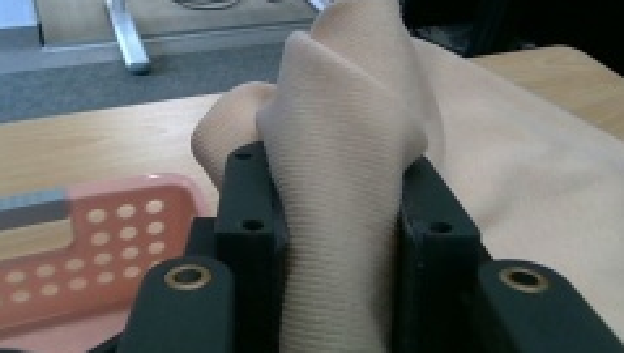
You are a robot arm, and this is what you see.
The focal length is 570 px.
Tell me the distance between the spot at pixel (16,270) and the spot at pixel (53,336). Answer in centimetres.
~4.4 cm
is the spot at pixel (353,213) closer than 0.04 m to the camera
No
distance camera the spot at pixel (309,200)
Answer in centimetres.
~8.6 cm
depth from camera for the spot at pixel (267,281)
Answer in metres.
~0.079 m
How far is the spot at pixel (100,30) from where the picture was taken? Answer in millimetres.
~1709 mm
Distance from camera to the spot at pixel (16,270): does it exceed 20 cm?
Yes
